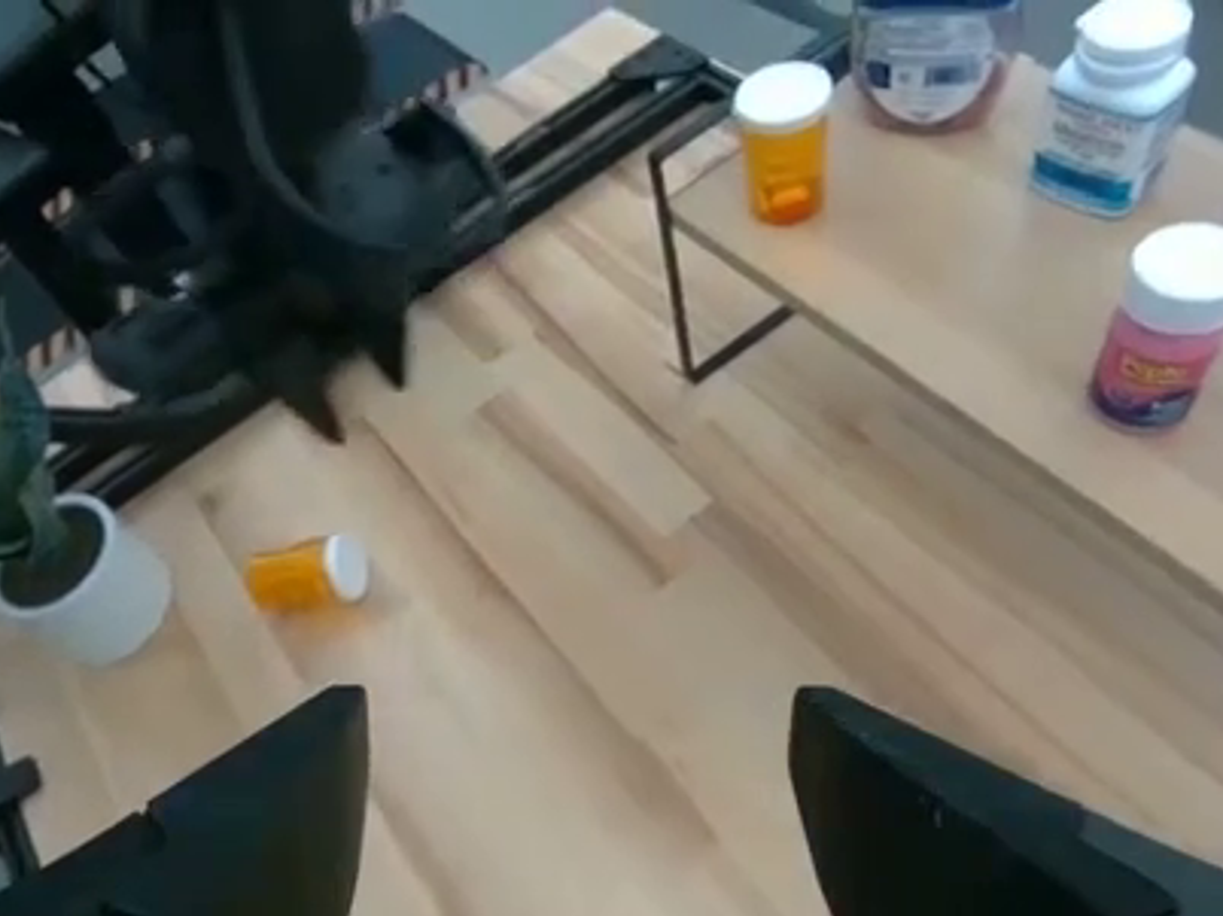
Scanning the picture left to right like English text, which would you reach first, the cap located at (786, 89) or the pink bottle located at (1197, 263)?

The cap.

Which side of the pink bottle located at (1197, 263) would you tap to send it toward the middle of the picture, left or right?

Right.

Suppose the image is rotated 180 degrees. Which of the cap located at (786, 89) or the pink bottle located at (1197, 263) would end up nearer the bottom edge?

The cap.

